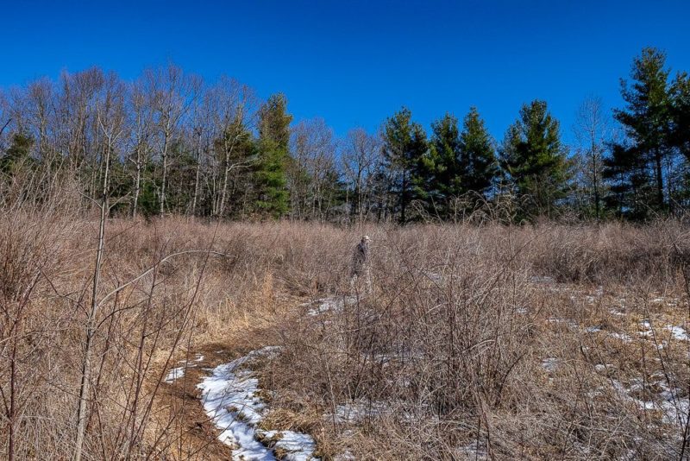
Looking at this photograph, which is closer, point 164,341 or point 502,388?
point 502,388

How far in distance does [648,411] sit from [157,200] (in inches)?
1185

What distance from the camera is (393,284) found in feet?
12.4

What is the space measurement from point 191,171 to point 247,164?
24.0ft

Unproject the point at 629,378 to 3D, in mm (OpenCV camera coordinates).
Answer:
(2601, 1354, 3439)

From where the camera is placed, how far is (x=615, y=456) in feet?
7.53

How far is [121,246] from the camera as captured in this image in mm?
8086

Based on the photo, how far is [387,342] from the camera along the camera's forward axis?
3.53 m

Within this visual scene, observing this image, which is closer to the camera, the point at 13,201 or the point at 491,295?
the point at 491,295

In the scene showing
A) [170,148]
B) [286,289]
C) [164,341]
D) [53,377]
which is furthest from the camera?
[170,148]

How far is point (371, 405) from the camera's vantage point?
120 inches

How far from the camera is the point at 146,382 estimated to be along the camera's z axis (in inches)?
153

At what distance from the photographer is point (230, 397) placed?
12.5 feet

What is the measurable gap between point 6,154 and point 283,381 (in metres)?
8.28

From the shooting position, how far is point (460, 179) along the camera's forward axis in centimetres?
2400

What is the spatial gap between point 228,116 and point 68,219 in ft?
71.8

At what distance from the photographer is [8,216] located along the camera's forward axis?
145 inches

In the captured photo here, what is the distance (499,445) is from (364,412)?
108 centimetres

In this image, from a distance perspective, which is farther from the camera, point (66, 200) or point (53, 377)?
point (66, 200)

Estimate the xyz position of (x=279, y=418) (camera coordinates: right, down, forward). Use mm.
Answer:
(-572, 1627, 3260)

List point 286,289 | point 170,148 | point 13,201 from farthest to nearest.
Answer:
point 170,148
point 286,289
point 13,201

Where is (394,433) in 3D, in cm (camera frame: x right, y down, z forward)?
(34, 141, 261)

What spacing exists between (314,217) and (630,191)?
19688mm
